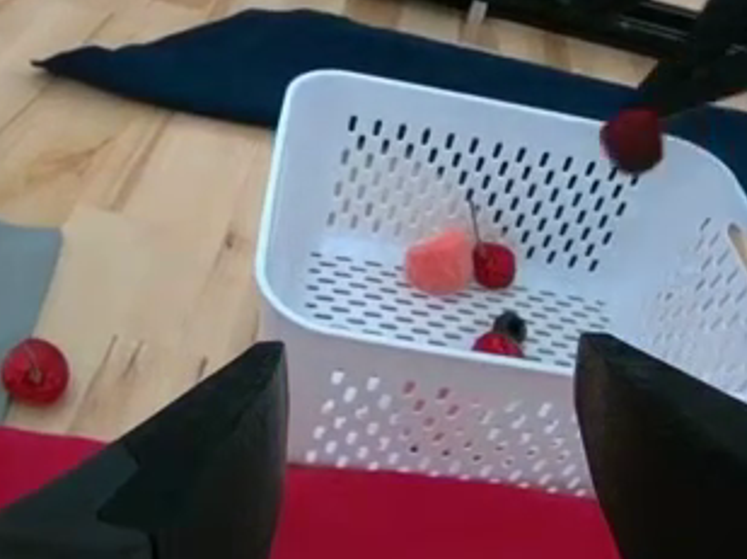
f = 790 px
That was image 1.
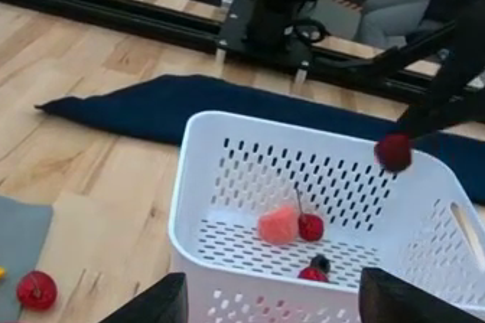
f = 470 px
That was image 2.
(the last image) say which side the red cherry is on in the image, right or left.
left

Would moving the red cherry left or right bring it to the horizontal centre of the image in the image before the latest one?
right

